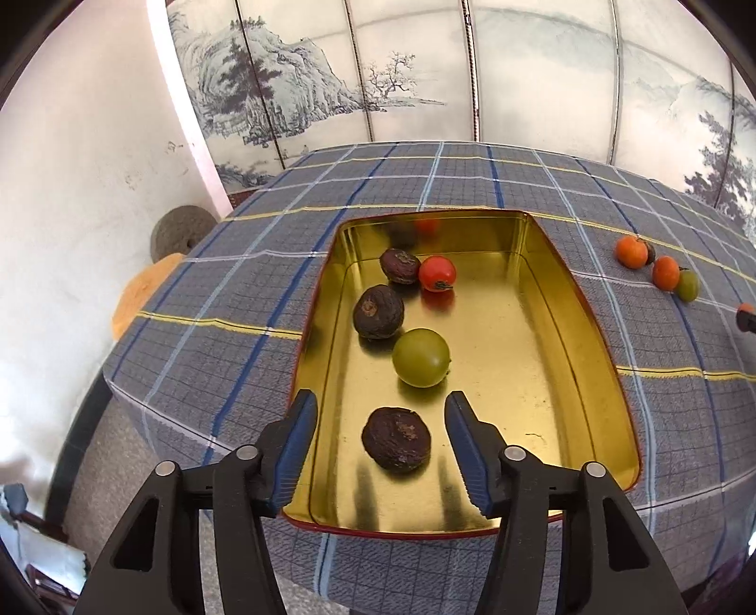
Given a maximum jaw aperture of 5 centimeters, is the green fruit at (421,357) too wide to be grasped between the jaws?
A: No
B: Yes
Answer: A: No
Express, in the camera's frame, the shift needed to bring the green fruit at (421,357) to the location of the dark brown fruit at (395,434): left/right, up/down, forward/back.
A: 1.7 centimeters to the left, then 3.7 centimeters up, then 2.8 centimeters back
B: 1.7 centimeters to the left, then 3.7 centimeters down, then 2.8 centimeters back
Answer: B: 1.7 centimeters to the left, then 3.7 centimeters down, then 2.8 centimeters back
